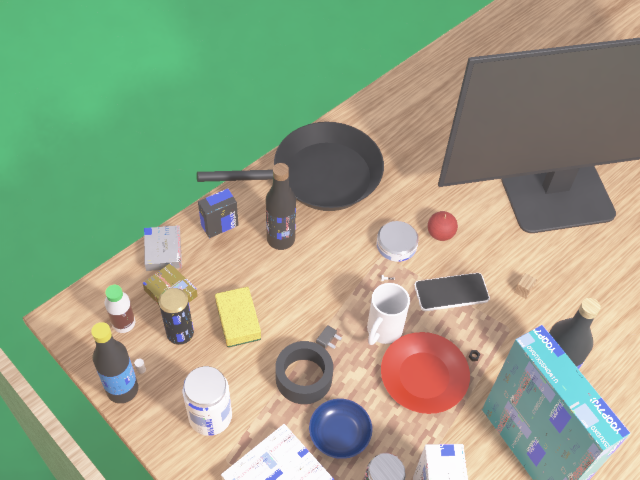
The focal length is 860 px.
- Length of the straight line joining the jar @ <207, 400> and the box @ <218, 213>?
- 0.44 metres
- Out of the jar @ <207, 400> and the box @ <218, 213>, which one is the farther away?
- the box
- The point at <560, 199> is less than 4.5 metres from camera, true? Yes or no?
- yes
- Report the depth value at the point at <17, 158>.
- 2.83 metres
- Depth comparison between the point at <361, 71> and the point at <441, 38>: which is farther?
- the point at <361, 71>
